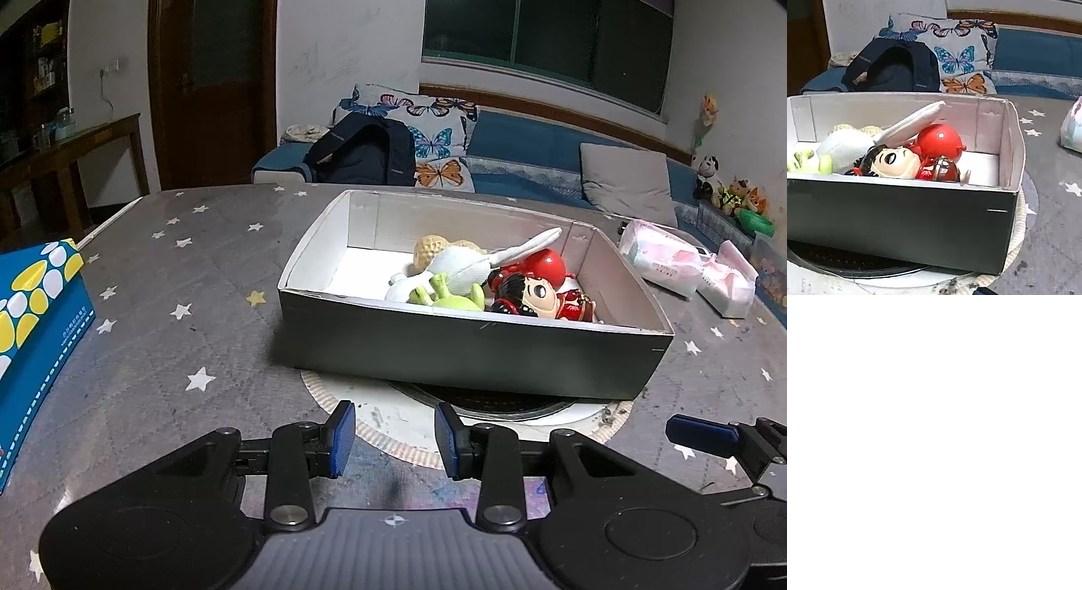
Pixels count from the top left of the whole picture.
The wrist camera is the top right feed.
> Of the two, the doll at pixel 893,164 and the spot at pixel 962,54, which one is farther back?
The spot at pixel 962,54.
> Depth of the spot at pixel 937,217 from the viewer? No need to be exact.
8 in.
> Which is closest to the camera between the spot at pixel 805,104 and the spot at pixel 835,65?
The spot at pixel 805,104.
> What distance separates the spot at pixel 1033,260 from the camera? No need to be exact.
9 in.
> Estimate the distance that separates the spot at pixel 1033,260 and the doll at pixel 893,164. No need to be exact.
5 in.
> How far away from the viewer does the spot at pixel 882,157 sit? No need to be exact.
10 in.
